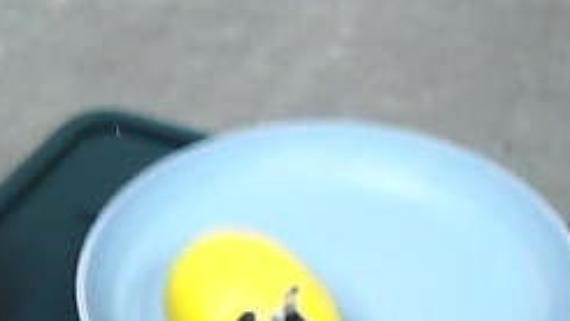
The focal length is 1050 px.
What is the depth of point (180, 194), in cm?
46.2
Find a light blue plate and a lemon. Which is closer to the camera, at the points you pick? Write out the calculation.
Light blue plate: pixel (450, 266), depth: about 44.3 cm
Lemon: pixel (233, 273), depth: about 37.0 cm
Depths: 37.0 < 44.3
Closer to the camera: lemon
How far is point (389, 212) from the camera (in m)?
0.470
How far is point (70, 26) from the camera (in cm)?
63.1
